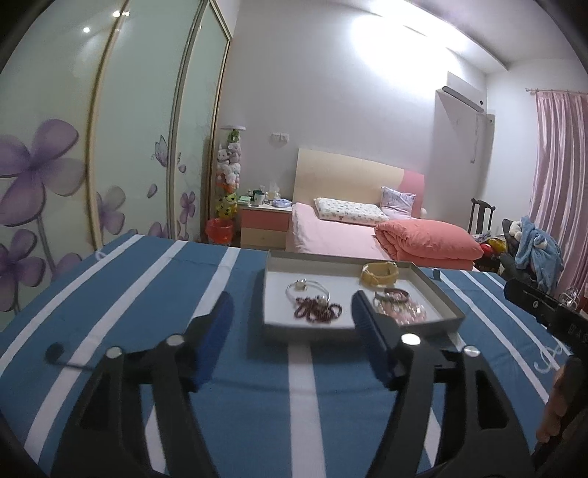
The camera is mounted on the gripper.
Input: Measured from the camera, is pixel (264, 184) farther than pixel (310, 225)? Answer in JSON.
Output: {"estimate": true}
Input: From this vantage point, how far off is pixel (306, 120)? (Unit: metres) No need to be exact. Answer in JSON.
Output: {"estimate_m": 2.1}
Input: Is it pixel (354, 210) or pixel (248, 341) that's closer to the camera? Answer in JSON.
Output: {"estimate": "pixel (248, 341)"}
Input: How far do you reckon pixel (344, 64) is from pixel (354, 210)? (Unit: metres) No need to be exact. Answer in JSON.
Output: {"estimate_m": 1.6}
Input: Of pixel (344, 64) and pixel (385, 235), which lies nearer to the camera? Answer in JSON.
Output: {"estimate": "pixel (385, 235)"}
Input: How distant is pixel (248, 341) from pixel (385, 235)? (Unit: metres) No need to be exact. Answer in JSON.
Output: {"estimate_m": 1.5}
